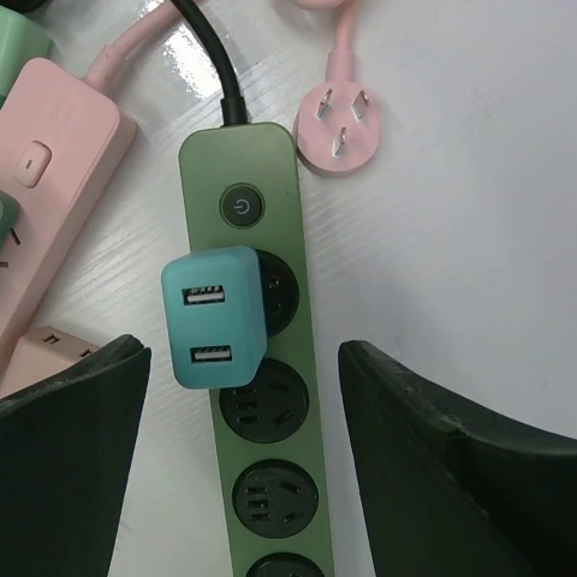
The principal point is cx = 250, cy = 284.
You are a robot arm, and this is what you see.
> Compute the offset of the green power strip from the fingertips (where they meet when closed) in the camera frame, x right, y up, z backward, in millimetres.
-2, 63, -32
